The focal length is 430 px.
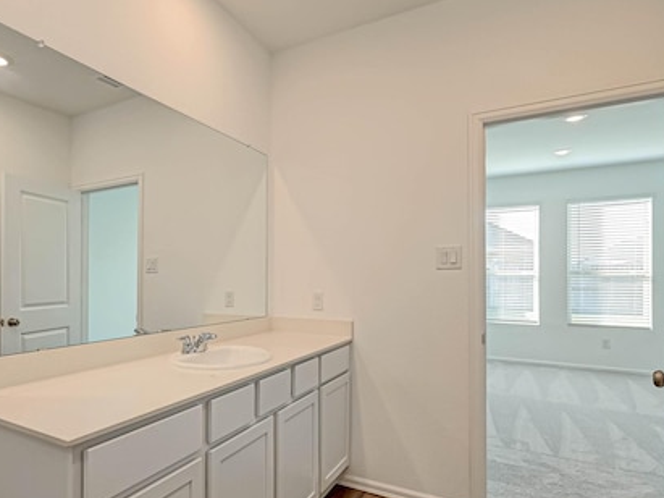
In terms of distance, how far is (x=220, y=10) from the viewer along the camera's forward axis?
92.4 inches

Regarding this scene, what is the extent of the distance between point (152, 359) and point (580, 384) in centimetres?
492

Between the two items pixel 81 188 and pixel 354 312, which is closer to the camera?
pixel 81 188

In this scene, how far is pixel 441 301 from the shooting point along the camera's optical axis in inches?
93.4

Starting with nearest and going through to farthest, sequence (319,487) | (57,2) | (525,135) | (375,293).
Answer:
(57,2), (319,487), (375,293), (525,135)

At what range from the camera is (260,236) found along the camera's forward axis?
271 centimetres

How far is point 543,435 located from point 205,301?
275 cm

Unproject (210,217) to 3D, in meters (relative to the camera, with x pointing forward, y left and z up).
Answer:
(2.36, 0.69, 0.17)

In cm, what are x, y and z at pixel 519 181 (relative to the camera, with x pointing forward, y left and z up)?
(641, -245, 89)

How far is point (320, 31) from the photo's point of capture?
265 cm

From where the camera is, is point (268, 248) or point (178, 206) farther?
point (268, 248)

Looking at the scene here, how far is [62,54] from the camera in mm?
1458

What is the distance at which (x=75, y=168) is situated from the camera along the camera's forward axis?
1.56 metres

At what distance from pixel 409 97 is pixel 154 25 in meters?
1.37

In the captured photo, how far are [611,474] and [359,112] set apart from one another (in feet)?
8.58

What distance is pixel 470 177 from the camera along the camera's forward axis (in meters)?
2.34

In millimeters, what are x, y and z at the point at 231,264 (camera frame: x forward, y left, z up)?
(2460, 599, -92)

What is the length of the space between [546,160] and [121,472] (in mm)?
5695

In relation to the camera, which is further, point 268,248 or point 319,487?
point 268,248

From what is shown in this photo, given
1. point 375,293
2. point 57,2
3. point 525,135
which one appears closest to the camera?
point 57,2

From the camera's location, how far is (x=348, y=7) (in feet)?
8.02

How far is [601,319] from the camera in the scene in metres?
5.98

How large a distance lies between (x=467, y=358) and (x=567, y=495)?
39.4 inches
